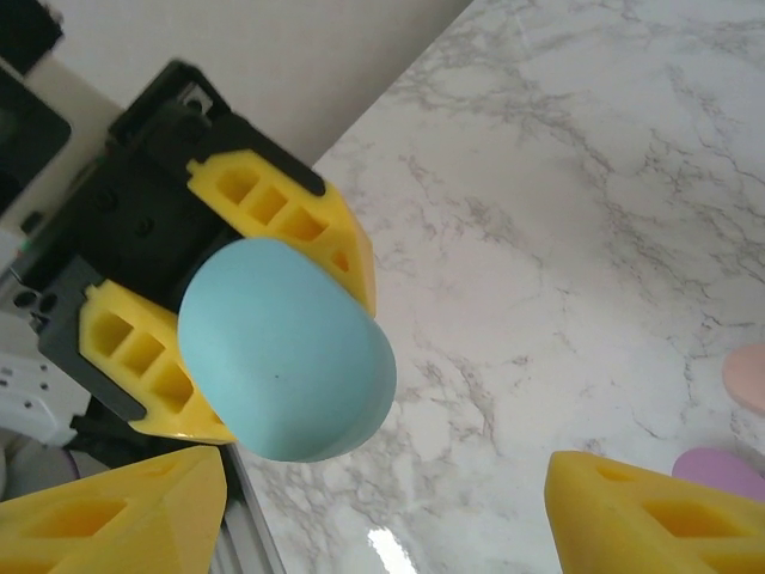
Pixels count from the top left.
Euclidean distance, fingertips → the pink case at pixel <751, 379> (inches)?
=> 11.5in
